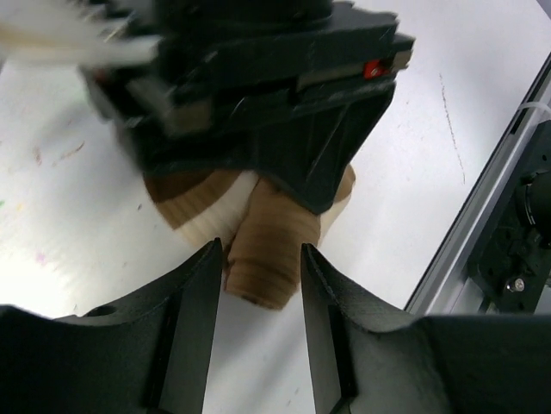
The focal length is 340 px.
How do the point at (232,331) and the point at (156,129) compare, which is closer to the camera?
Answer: The point at (156,129)
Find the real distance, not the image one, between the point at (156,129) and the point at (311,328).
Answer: Approx. 0.074 m
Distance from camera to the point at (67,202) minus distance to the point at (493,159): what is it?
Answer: Approx. -0.133 m
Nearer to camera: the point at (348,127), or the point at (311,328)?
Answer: The point at (311,328)
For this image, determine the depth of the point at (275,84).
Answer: Approx. 0.095 m
